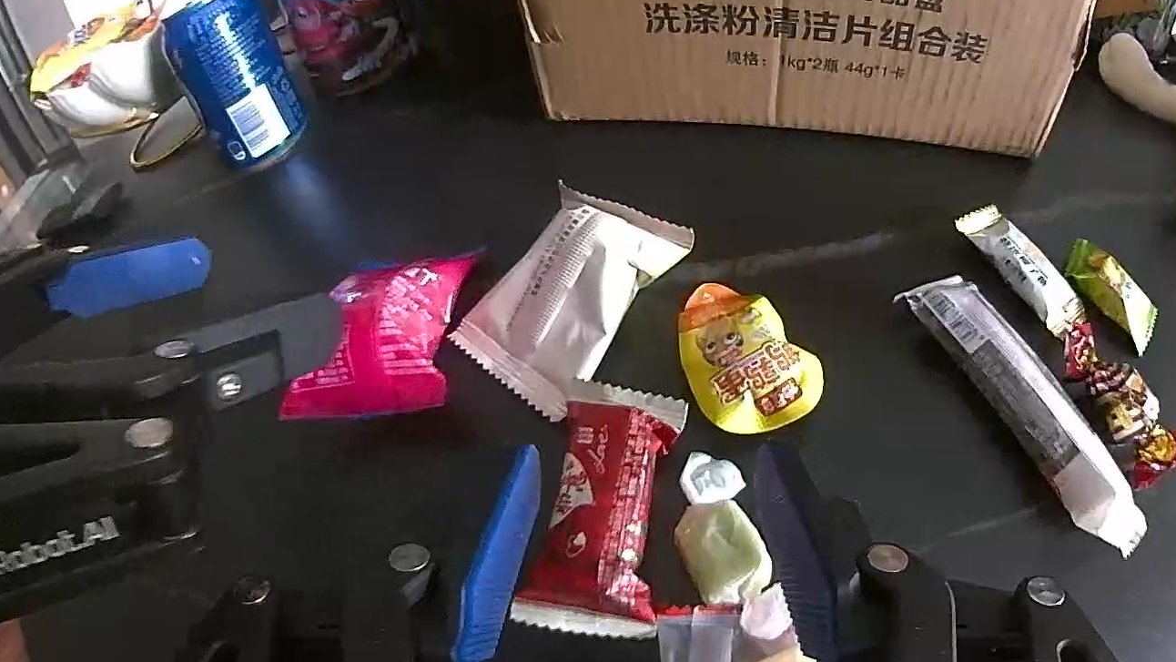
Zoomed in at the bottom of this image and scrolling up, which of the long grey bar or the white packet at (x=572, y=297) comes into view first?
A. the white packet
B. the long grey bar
B.
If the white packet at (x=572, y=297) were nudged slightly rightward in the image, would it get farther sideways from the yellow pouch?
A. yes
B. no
B.
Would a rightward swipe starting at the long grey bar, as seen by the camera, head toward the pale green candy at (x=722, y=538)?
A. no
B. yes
A.
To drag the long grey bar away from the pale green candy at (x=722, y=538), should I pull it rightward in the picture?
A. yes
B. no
A.
